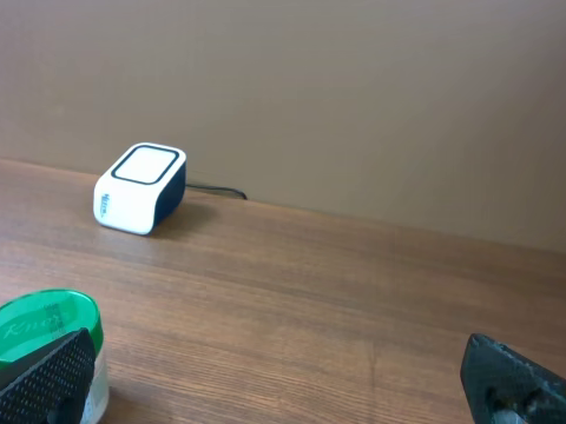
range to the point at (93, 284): 15.6 in
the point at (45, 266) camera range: 16.2 in
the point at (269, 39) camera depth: 21.1 in
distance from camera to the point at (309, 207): 25.1 in
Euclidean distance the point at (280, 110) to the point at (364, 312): 12.7 in
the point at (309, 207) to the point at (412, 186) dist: 6.5 in
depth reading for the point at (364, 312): 16.1 in
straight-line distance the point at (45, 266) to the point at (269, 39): 16.0 in
